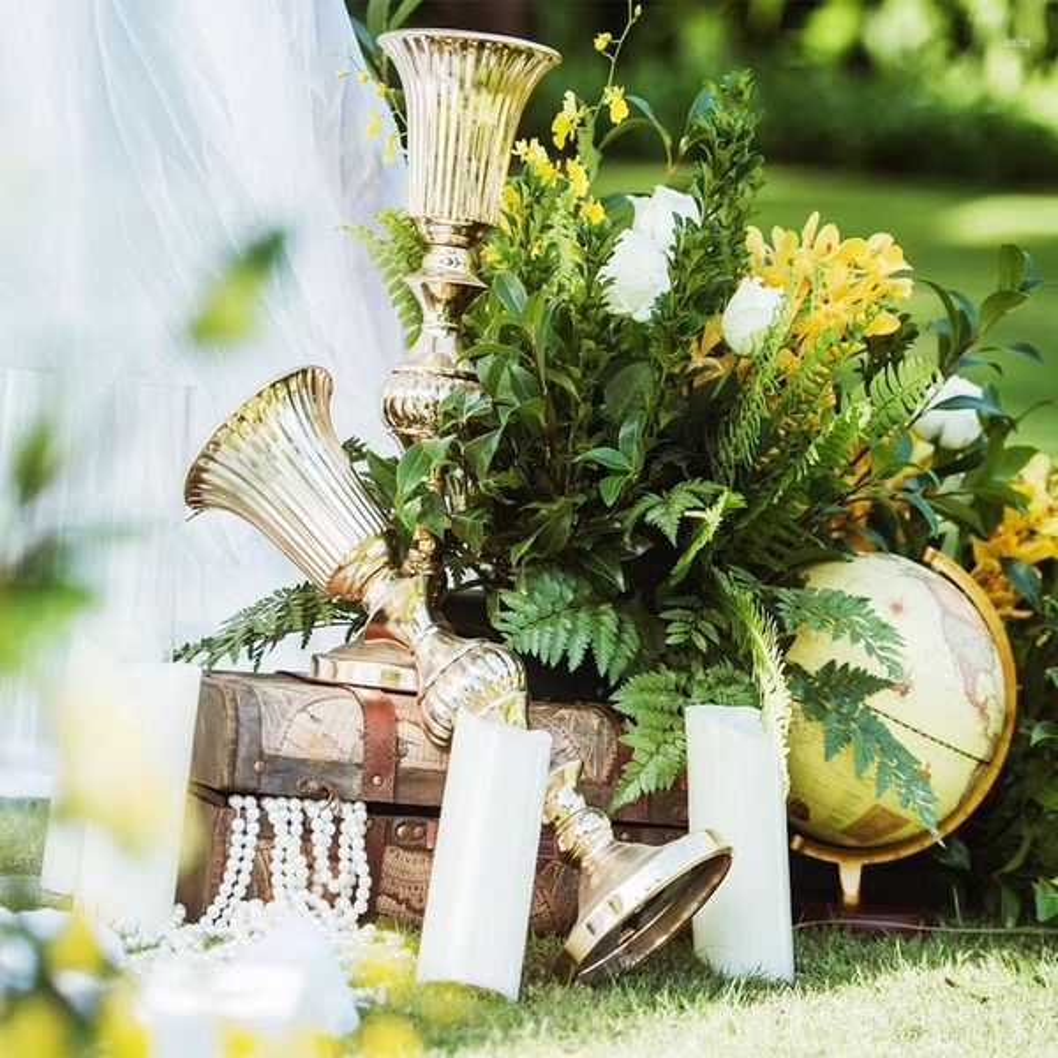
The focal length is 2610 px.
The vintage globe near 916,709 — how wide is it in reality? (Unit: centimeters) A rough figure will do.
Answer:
25 centimeters
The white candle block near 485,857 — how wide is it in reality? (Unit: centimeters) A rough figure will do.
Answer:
7 centimeters
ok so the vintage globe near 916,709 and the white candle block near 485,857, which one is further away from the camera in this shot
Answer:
The vintage globe
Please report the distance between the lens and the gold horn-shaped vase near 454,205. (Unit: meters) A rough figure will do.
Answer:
2.09 meters
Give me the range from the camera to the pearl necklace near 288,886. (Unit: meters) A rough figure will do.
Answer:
1.94 meters
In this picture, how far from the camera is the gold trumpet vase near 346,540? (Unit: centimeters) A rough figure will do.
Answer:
208 centimeters
